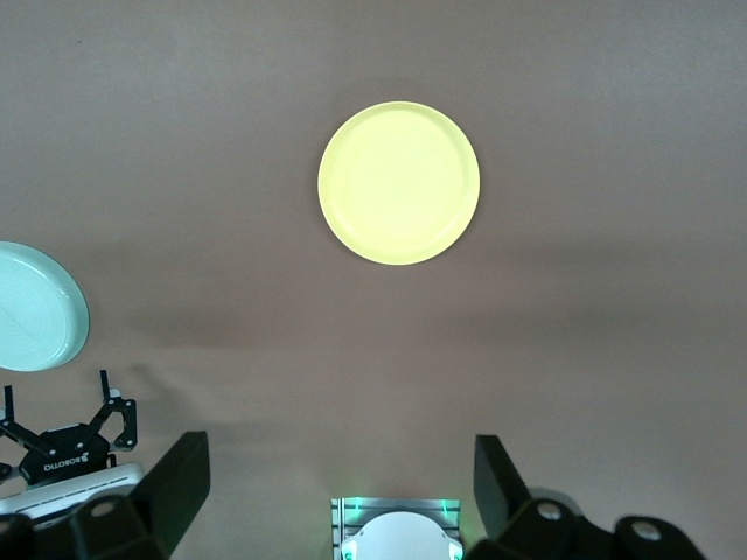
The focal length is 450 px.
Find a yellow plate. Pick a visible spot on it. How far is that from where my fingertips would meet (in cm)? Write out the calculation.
Where the fingertips would meet: pixel (346, 446), depth ~ 16.4 cm
Yellow plate: pixel (398, 169), depth ~ 52.2 cm
Ahead = object depth - fingertip depth = 52.2 - 16.4 = 35.8 cm
Right of the fingertips ~ 3.6 cm
Down from the fingertips ~ -18.9 cm
Total distance = sqrt(ahead**2 + right**2 + down**2) = sqrt(35.8**2 + 3.6**2 + (-18.9)**2) = 40.6 cm
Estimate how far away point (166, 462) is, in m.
0.127
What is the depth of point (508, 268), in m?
0.555
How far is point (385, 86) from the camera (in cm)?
50.0
